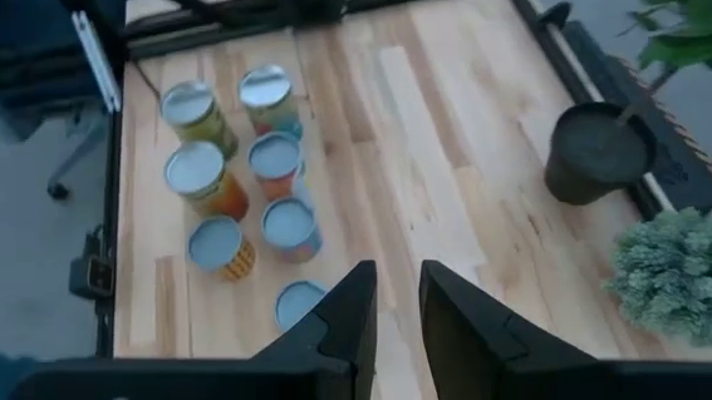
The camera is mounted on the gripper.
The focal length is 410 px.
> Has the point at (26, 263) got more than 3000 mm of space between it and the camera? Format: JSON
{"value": false}
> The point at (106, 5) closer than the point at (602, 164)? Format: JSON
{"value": false}
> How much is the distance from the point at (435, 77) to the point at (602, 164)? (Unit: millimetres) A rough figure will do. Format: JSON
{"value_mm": 309}
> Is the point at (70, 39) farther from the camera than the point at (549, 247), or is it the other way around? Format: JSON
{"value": "point at (70, 39)"}
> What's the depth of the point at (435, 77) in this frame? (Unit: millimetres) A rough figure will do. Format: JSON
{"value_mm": 691}
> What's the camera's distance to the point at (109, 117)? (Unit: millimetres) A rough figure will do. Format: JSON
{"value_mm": 709}
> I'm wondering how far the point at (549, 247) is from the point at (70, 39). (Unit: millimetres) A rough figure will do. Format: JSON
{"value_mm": 941}
